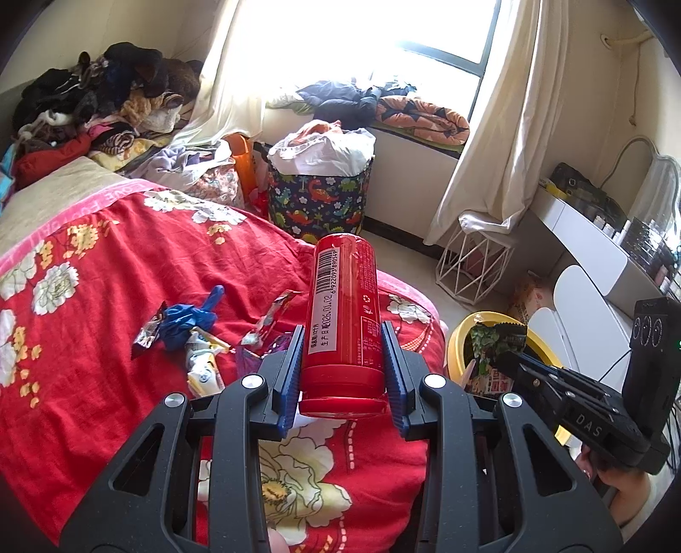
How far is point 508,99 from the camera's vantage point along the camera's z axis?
87.3 cm

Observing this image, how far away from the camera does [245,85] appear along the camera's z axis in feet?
4.209

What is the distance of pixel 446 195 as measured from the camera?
1221 mm

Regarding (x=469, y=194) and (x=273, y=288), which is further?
(x=469, y=194)

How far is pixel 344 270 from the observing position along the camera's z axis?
0.122 metres

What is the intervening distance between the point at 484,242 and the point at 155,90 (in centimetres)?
197.4

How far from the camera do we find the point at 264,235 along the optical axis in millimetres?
430

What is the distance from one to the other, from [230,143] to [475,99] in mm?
1795

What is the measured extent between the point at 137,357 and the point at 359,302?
0.223 meters

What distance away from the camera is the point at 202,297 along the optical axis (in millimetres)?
288

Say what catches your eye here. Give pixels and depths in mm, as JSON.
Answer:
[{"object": "bed", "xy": [128, 264], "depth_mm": 286}, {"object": "red can", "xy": [345, 315], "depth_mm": 105}]

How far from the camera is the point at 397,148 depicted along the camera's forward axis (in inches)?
52.93

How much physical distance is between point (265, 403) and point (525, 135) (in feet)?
4.396

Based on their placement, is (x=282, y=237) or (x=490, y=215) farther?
(x=490, y=215)

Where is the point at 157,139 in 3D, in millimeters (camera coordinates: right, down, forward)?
(-1092, -784, 1133)

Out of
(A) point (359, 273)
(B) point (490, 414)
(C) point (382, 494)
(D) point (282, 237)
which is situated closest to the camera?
(B) point (490, 414)

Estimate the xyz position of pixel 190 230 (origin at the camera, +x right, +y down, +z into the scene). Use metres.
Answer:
(-0.262, -0.071, 0.402)

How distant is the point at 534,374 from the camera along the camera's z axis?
135mm
